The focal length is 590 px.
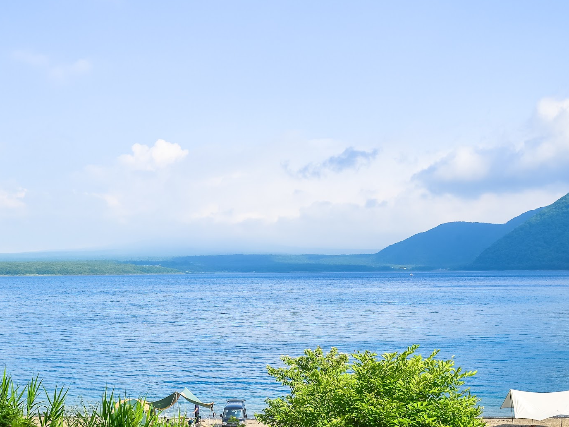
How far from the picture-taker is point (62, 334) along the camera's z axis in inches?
2765

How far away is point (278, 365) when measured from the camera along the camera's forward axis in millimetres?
47465

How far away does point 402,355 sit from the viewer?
31.7ft

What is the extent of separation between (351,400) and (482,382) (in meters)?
40.8

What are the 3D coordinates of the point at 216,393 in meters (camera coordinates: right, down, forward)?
(-4.56, 12.01, 39.02)

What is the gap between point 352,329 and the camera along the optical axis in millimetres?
76834

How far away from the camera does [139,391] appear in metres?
39.1

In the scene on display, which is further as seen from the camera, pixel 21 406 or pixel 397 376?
pixel 397 376

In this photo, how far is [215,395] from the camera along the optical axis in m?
38.5

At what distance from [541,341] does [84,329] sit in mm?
54660

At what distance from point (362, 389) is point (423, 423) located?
4.11 ft

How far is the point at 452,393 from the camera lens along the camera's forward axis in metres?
8.72

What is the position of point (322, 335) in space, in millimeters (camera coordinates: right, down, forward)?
(4443, 14617, 71128)

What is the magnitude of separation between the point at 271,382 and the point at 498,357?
25.0 m

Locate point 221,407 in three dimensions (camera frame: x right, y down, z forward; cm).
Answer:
(-371, 1133, 3423)

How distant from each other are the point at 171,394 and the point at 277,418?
1855 cm

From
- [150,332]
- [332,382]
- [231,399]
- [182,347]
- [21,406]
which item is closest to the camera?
[21,406]

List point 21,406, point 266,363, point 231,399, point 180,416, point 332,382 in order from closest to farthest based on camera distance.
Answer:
point 21,406
point 180,416
point 332,382
point 231,399
point 266,363

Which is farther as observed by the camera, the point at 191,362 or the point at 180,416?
the point at 191,362

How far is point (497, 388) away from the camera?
139 ft

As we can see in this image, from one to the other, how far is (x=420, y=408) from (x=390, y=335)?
2600 inches

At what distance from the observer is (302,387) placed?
1163 centimetres

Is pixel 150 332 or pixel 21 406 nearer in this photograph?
pixel 21 406
